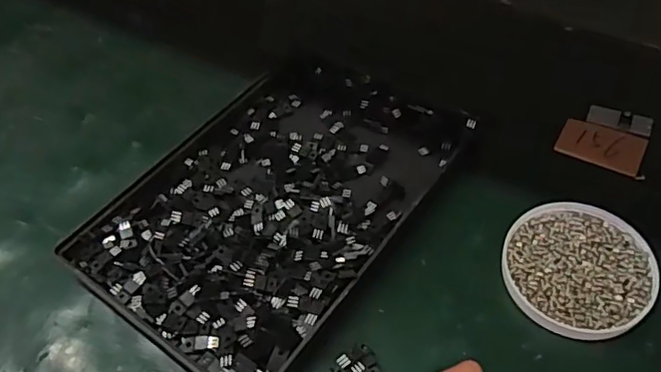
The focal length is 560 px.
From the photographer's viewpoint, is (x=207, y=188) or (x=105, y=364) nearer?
(x=105, y=364)

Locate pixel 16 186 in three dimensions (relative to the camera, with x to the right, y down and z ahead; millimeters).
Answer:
(-262, 0, 483)

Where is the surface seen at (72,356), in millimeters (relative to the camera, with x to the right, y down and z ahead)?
(-173, 114, 385)

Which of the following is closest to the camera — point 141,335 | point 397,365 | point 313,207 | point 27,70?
point 397,365

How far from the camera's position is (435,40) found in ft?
2.48

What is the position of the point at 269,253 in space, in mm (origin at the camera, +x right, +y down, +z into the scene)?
(-42, 47, 392)

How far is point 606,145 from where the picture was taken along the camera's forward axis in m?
0.45

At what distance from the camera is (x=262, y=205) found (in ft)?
1.42

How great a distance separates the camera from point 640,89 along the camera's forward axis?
501 mm

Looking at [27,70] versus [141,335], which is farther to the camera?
[27,70]

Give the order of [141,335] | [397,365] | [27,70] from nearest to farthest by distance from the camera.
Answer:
1. [397,365]
2. [141,335]
3. [27,70]

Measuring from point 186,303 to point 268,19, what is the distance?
1.170ft

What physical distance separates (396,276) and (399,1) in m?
0.47

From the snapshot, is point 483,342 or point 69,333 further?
point 69,333

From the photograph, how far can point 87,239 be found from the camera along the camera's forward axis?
415 mm

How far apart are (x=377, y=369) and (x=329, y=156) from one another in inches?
7.09

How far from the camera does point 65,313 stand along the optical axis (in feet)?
1.33

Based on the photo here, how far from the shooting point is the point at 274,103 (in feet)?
1.66

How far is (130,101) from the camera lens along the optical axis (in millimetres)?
547

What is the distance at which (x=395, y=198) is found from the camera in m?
0.43

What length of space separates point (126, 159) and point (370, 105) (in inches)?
8.53

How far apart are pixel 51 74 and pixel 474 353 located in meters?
0.48

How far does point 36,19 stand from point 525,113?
20.93 inches
